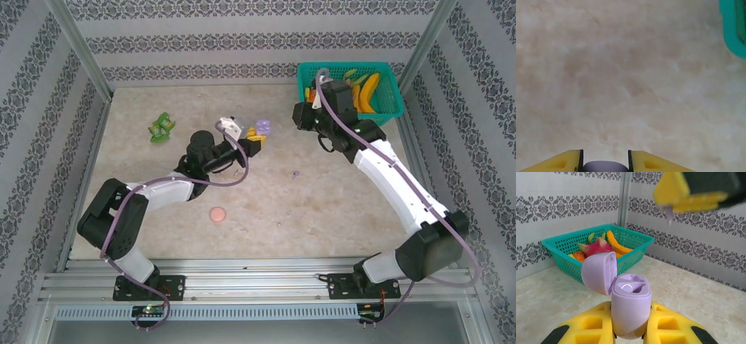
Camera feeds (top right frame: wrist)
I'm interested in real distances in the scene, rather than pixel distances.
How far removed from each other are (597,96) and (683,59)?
0.147 meters

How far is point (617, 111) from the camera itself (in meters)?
0.413

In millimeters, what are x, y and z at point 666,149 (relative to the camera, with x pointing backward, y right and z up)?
(-373, 46, -84)

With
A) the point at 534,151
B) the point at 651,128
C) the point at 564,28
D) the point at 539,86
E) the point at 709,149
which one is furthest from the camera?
the point at 564,28

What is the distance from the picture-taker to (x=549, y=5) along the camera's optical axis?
546 mm

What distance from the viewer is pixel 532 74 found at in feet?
1.602

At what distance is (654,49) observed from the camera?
43.4 cm

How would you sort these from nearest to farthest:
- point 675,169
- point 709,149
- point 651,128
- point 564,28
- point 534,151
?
1. point 675,169
2. point 709,149
3. point 651,128
4. point 534,151
5. point 564,28

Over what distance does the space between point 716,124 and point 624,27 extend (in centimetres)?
22.0

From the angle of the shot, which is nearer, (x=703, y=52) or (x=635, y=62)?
(x=703, y=52)

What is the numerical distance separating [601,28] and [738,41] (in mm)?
263

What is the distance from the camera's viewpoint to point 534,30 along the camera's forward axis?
531 millimetres

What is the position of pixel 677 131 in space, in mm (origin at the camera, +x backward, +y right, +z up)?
(-377, 62, -61)

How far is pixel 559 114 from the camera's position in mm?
439

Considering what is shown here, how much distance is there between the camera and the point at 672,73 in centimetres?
41.0

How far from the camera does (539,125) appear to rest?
442mm

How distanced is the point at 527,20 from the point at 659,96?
0.340m

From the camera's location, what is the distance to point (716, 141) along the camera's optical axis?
1.178 ft

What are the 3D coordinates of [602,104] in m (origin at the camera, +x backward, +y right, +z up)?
(-0.424, -0.045, -0.029)

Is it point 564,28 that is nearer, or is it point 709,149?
point 709,149

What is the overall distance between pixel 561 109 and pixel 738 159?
268 millimetres

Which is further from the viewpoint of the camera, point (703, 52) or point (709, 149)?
point (703, 52)

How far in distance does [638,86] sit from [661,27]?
0.109m
